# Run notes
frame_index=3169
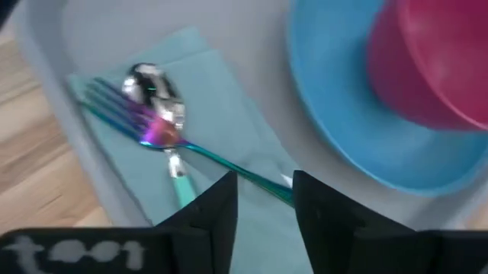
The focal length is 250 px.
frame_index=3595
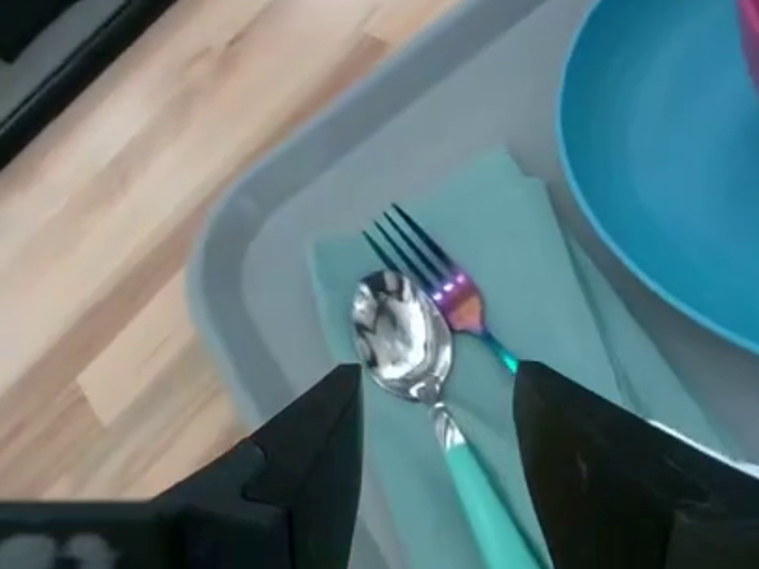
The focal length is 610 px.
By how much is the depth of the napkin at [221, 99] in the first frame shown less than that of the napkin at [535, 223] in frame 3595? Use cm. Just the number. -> 6.7
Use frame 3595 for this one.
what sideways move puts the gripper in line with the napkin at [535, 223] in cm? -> right by 5.5
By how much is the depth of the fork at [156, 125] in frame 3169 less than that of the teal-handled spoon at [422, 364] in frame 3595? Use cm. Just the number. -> 7.4
